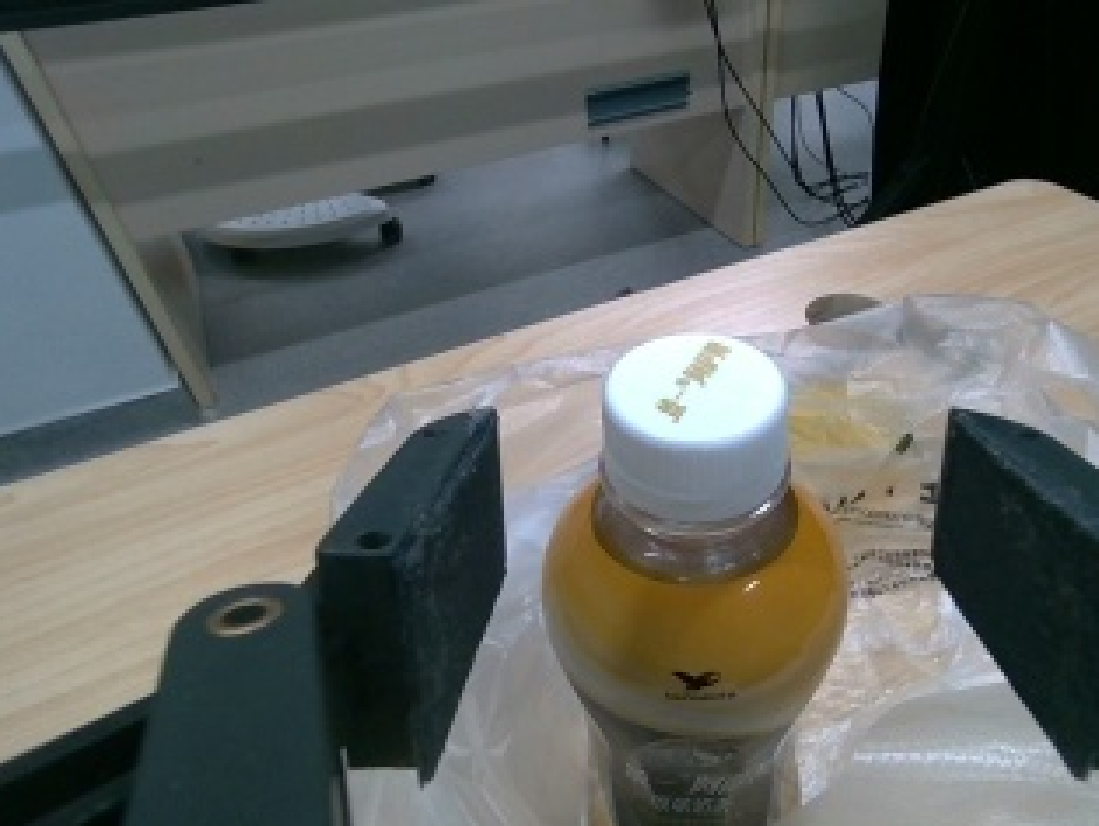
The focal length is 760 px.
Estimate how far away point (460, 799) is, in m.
0.160
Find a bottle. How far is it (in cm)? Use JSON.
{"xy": [694, 568], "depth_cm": 12.6}
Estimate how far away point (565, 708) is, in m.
0.185
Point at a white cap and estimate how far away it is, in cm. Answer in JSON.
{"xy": [694, 386], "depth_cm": 12.1}
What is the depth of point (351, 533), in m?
0.073
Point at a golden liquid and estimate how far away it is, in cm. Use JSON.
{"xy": [698, 656], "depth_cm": 12.6}
